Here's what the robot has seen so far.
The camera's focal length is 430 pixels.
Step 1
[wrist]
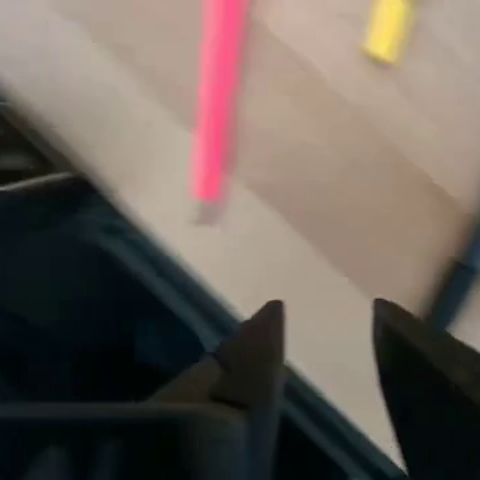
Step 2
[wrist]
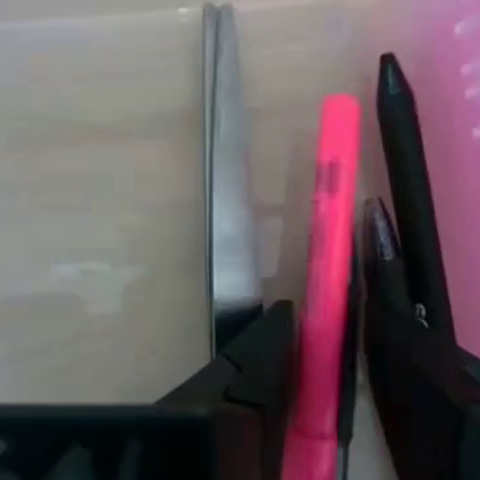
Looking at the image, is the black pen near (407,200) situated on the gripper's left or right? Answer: Right
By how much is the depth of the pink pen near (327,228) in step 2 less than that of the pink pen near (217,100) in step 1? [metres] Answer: 0.071 metres
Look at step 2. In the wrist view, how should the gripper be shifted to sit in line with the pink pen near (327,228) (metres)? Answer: Left: 0.002 metres / up: 0.026 metres
